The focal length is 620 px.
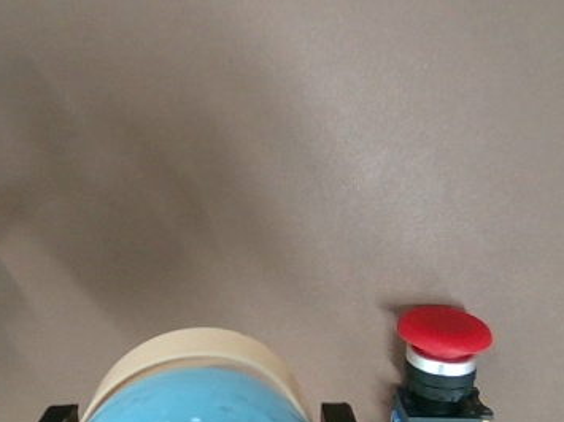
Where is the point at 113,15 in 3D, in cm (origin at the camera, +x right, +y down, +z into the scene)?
(-7.1, -8.3, 25.4)

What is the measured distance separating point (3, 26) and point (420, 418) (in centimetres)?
24.1

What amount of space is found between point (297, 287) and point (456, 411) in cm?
8.4

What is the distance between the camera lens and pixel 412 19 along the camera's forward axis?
0.259m

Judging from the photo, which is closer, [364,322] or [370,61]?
[370,61]

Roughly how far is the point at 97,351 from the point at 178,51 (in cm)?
14.2

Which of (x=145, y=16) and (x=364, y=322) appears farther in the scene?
(x=364, y=322)

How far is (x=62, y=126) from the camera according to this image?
0.859 ft

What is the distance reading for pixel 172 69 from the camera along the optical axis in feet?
0.849

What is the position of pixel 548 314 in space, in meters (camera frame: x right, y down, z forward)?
(0.119, 0.047, 0.284)

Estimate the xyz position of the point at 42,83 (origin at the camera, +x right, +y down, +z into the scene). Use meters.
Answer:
(-0.104, -0.055, 0.258)

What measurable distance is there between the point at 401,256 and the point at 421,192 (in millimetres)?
30

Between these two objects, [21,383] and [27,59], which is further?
[21,383]

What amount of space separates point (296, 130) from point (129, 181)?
76mm

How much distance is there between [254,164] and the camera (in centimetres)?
26.8

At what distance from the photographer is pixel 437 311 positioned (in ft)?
0.896

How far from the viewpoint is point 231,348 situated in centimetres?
14.4

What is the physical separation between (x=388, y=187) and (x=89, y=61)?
0.459 feet

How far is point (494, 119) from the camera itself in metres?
0.267

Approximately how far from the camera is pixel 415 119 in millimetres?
266

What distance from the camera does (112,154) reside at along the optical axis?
26.5 centimetres
